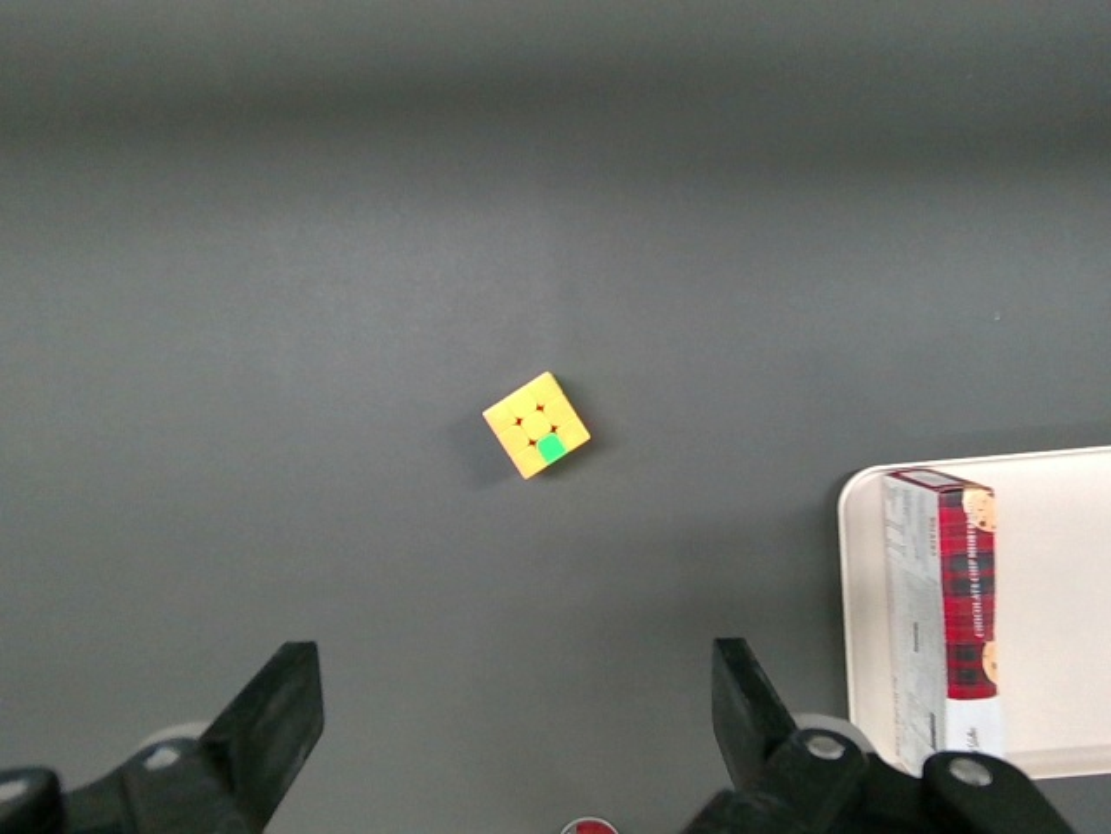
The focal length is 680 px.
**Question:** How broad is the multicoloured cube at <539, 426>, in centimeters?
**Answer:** 5.5 cm

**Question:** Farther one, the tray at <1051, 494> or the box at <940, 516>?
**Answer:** the tray

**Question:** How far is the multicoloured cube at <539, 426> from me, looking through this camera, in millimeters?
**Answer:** 476 mm

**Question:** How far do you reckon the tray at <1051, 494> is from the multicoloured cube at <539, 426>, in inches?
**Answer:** 16.3 in

